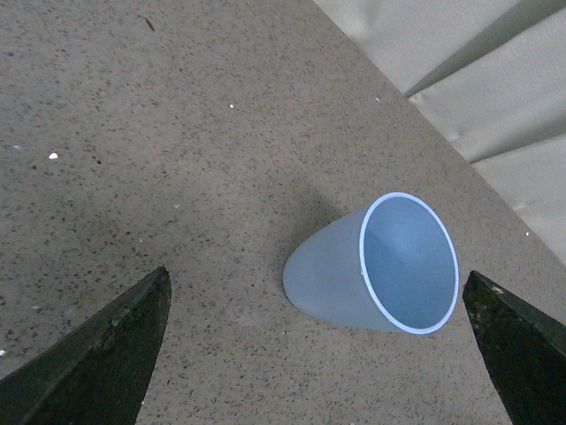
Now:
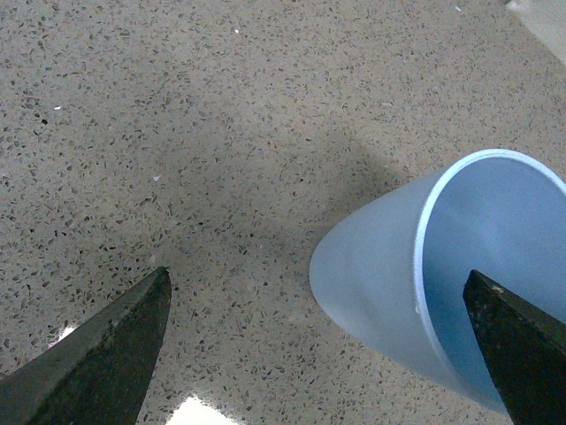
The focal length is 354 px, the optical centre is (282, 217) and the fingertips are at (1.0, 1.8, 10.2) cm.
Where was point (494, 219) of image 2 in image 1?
[402, 237]
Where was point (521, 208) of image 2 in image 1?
[415, 230]
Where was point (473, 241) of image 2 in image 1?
[391, 251]
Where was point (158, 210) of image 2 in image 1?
[178, 229]
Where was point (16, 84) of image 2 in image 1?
[80, 134]
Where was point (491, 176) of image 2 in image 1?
[398, 209]
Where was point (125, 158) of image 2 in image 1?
[155, 190]
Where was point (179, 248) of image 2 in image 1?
[192, 257]
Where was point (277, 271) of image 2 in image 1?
[260, 276]
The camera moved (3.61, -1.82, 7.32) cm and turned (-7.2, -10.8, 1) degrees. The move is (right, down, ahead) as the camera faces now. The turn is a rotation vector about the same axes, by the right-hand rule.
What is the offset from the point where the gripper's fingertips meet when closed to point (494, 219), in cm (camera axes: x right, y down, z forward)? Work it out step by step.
Match in image 1: (402, 237)
Lens distortion: small
Corrected for the turn = (402, 237) rotated by (7.2, 10.8, -1) degrees = (483, 189)
Shift in y = 189 - 219 = -30 px
Pixels from centre = 189 - 217 = -28 px
Depth = (focal length * move down - pixels from centre * move ahead) / shift = (354 * (-1.82) - (-28) * 7.32) / (-30) = (-644.28 - (-204.96)) / (-30) = -439.32 / (-30) = 14.6 cm
Right of the camera = (x - centre x) * depth / focal length = (494 - 282) * 14.6 / 354 = 8.7 cm
Down from the camera = (y - centre y) * depth / focal length = (219 - 217) * 14.6 / 354 = 0.1 cm
From the fingertips = (right, down, depth) - fingertips = (8.7, 0.1, 14.6) - (1.0, 1.8, 10.2) = (7.7, -1.7, 4.4) cm
Between the fingers? no
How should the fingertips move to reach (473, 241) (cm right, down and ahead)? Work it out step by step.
Match in image 1: (391, 251)
Lens distortion: small
Corrected for the turn = (391, 251) rotated by (7.2, 10.8, -1) degrees = (469, 205)
Shift in y = 205 - 241 = -36 px
Pixels from centre = 205 - 217 = -12 px
Depth = (focal length * move down - pixels from centre * move ahead) / shift = (354 * (-1.82) - (-12) * 7.32) / (-36) = (-644.28 - (-87.84)) / (-36) = -556.44 / (-36) = 15.5 cm
Right of the camera = (x - centre x) * depth / focal length = (473 - 282) * 15.5 / 354 = 8.4 cm
Down from the camera = (y - centre y) * depth / focal length = (241 - 217) * 15.5 / 354 = 1.1 cm
From the fingertips = (right, down, depth) - fingertips = (8.4, 1.1, 15.5) - (1.0, 1.8, 10.2) = (7.4, -0.7, 5.3) cm
Between the fingers? no
